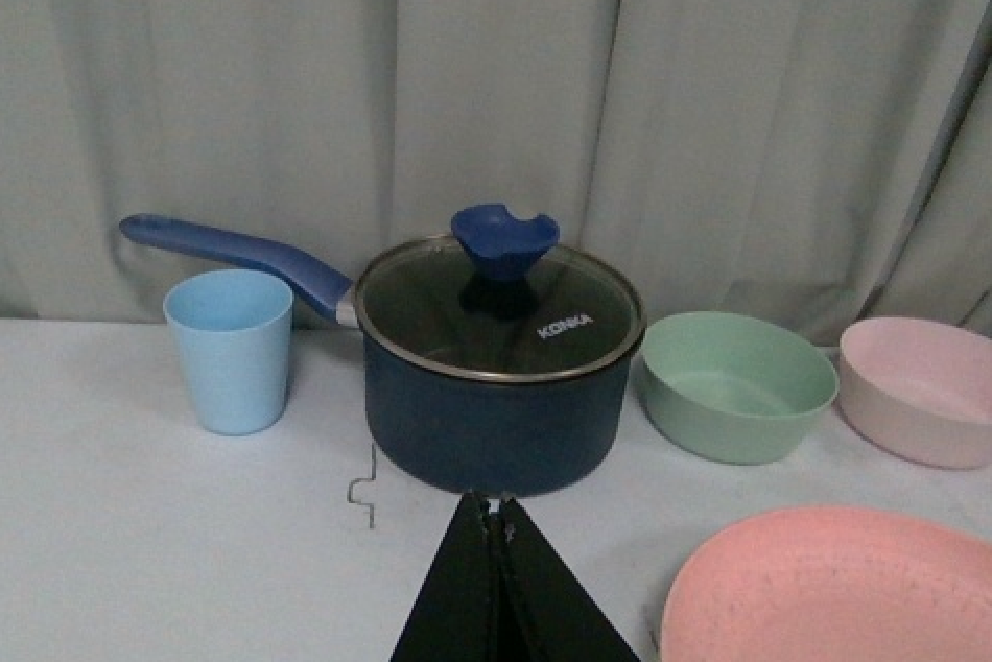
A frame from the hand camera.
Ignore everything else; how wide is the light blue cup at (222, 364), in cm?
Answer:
6.6 cm
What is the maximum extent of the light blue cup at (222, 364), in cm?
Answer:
10.3 cm
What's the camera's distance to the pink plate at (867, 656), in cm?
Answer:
38.6 cm
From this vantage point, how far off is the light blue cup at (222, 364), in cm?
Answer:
48.6 cm
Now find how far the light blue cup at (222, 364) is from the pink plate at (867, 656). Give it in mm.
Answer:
362 mm
